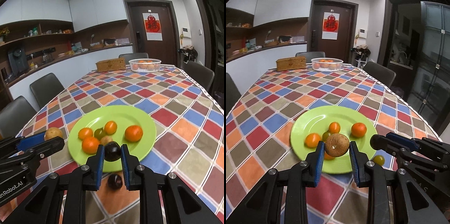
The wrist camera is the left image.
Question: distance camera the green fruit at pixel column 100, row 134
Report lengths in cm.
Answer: 24.3 centimeters.

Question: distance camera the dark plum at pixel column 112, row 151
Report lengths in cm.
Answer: 10.8 centimeters.

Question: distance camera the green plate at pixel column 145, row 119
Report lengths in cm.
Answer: 26.9 centimeters.

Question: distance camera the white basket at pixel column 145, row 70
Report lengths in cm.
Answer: 71.2 centimeters.

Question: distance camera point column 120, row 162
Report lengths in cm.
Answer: 18.2 centimeters.

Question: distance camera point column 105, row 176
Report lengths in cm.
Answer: 17.6 centimeters.

